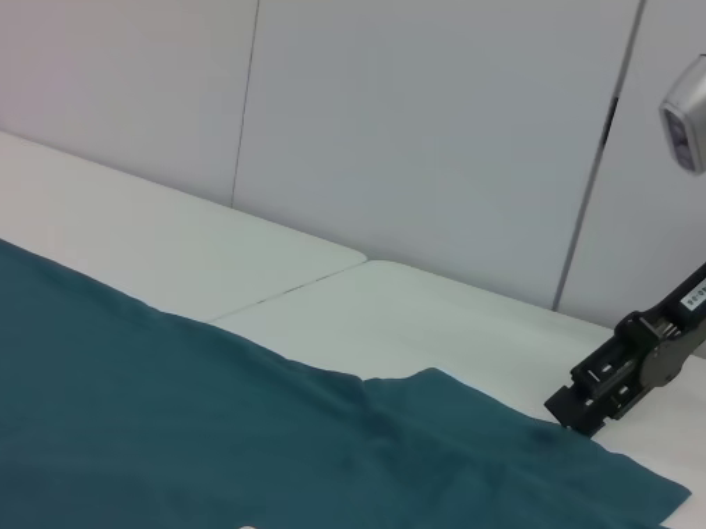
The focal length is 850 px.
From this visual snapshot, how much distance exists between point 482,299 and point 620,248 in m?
0.13

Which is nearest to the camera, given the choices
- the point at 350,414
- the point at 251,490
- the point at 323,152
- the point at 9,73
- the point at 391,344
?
the point at 251,490

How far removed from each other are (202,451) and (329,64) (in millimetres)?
545

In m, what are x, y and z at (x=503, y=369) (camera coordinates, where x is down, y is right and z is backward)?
(0.082, 0.116, -0.659)

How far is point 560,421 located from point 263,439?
0.683 feet

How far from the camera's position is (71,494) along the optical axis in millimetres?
395

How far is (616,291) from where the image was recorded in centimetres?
81.4

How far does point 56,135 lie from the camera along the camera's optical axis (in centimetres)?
106.9

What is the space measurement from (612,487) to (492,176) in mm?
415

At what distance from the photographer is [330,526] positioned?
0.41 m

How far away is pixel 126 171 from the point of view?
3.389 feet

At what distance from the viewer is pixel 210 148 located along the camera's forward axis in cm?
97.8

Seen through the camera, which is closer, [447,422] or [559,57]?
[447,422]

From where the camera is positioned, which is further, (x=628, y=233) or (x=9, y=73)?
(x=9, y=73)

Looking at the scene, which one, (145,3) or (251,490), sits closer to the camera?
(251,490)

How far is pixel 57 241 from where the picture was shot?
2.449ft

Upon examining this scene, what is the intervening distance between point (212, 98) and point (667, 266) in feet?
1.69

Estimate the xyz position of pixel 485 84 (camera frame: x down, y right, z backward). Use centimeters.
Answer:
(-17.3, 12.7, -83.3)

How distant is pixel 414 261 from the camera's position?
894mm

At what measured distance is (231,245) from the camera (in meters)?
0.83

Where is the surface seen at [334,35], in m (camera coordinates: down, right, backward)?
(-0.236, -0.019, -0.888)

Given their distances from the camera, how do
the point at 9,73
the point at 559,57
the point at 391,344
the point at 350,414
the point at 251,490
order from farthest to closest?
the point at 9,73 → the point at 559,57 → the point at 391,344 → the point at 350,414 → the point at 251,490

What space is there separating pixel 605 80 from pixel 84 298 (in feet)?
1.62
